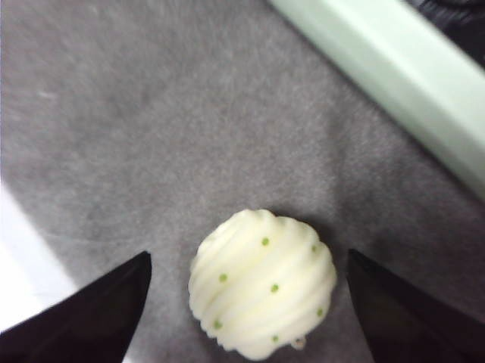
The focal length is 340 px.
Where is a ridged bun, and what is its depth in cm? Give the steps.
Position in the image: (261, 283)
Edge pixels: (194, 257), (327, 311)
Apparent span = sqrt((327 - 194)^2 + (311 - 257)^2) = 144 px
Physical span: about 5.2 cm
Distance from the camera = focal length * physical span / apparent span = 340 * 5.2 / 144 = 12.3 cm
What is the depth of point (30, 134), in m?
0.170
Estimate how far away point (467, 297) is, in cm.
14.4
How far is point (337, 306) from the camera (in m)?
0.146
